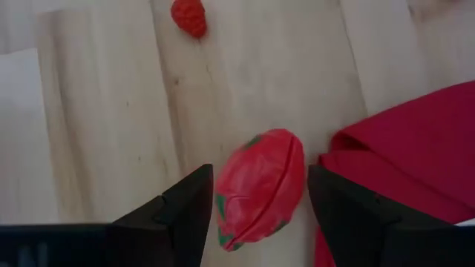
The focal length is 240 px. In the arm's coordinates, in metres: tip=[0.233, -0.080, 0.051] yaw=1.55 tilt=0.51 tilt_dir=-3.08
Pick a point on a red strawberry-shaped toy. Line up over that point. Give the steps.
Red strawberry-shaped toy: at (259, 188)
Where the gripper would land: (260, 177)
Offset right in the picture: about -0.001 m
Offset up in the picture: about -0.005 m
Picture right, in the arm's axes = (cos(yaw), sin(yaw)) = (cos(1.55), sin(1.55)) = (0.021, 1.000)
Picture up, in the arm's axes = (-sin(yaw), cos(yaw)) = (-1.000, 0.021)
Move = offset right * picture right + offset up * picture up = -0.001 * (0.021, 1.000) + (-0.005) * (-1.000, 0.021) = (0.005, -0.001) m
Goal = tip + move = (0.233, -0.080) + (0.005, -0.001) = (0.238, -0.081) m
Length of the move = sqrt(0.005^2 + (-0.001)^2) = 0.005 m
Lined up already (within 0.02 m)? 0.005 < 0.02, so yes
